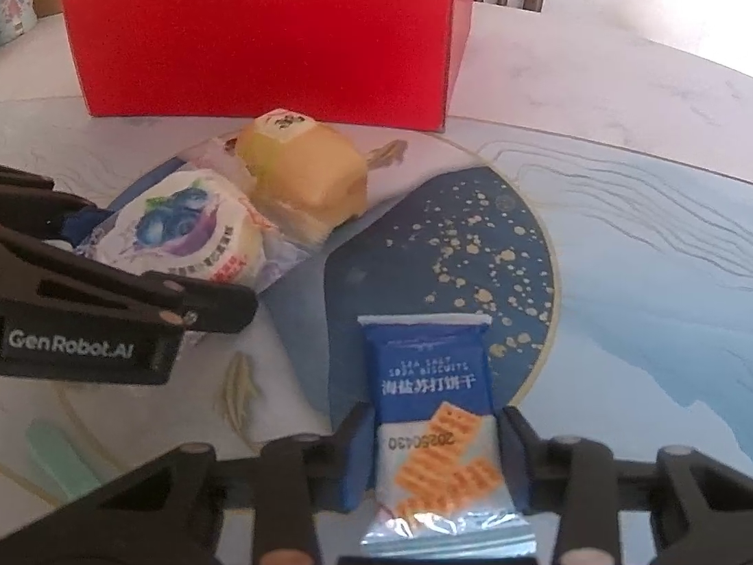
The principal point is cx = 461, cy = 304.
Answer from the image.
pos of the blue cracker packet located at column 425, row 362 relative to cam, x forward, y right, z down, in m (0.156, -0.004, 0.020)
